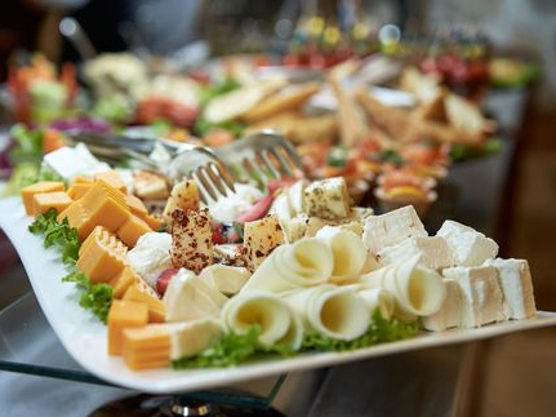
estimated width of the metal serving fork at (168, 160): 2.8 cm
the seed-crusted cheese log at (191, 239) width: 2.6 cm
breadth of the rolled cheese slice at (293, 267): 2.7 cm
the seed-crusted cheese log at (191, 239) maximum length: 4.1 cm
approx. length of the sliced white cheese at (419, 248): 4.6 cm
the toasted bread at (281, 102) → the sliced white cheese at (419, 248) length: 79.3 cm
